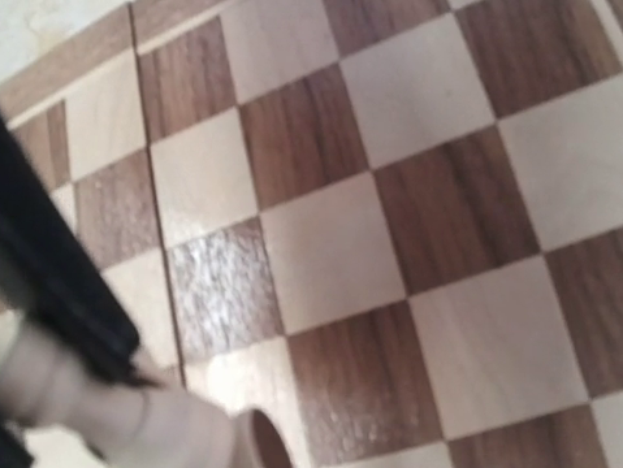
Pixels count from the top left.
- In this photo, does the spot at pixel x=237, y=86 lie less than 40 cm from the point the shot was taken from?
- yes
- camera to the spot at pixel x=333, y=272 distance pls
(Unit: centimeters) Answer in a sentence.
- From where the picture was taken, the spot at pixel x=333, y=272 is about 14.9 cm away.
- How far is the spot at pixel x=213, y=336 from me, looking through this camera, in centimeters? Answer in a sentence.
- Measured from the camera, the spot at pixel x=213, y=336 is 15.8 cm away.
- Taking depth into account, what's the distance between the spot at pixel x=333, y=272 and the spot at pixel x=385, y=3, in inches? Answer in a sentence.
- The spot at pixel x=385, y=3 lies at a distance from the spot at pixel x=333, y=272 of about 2.7 in.
